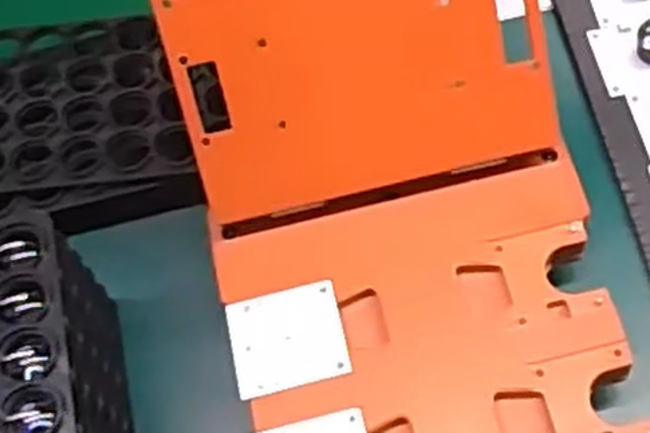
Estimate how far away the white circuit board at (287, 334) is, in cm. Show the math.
Opposite edges: (231, 354), (343, 326)
Actual size ≈ 4.9 cm
Size in pixels = √((343 − 231)² + (354 − 326)²) = 115 px
Focal length ≈ 970 px
Distance from the camera = focal length × actual size / size in pixels = 970 × 4.9 / 115 = 41.3 cm
